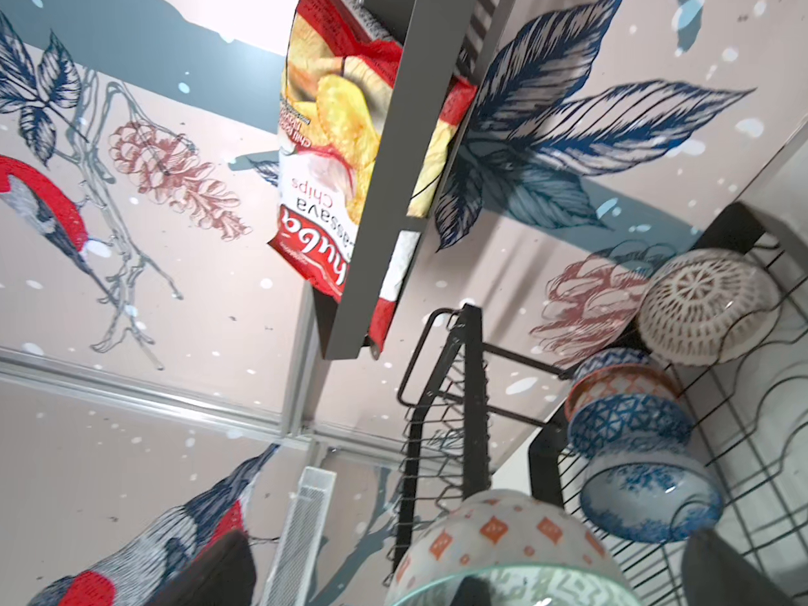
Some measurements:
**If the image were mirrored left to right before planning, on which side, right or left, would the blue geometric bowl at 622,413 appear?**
left

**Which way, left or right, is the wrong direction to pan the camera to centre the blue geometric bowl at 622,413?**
left

